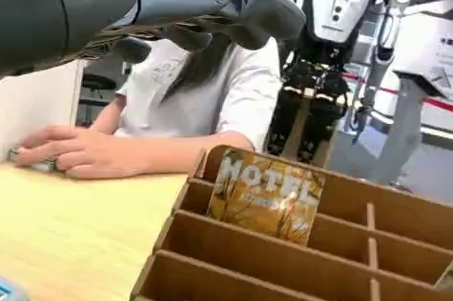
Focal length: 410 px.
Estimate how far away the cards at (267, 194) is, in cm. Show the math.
Actual span ≈ 5.4 cm
Edge pixels: (215, 180), (316, 209)
Span in pixels = sqrt((316 - 215)^2 + (209 - 180)^2) = 105 px
Depth = focal length * actual span / span in pixels = 410 * 5.4 / 105 = 21.1 cm
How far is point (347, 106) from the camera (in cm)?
198.1
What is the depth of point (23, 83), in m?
0.485
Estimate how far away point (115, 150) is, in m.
0.526
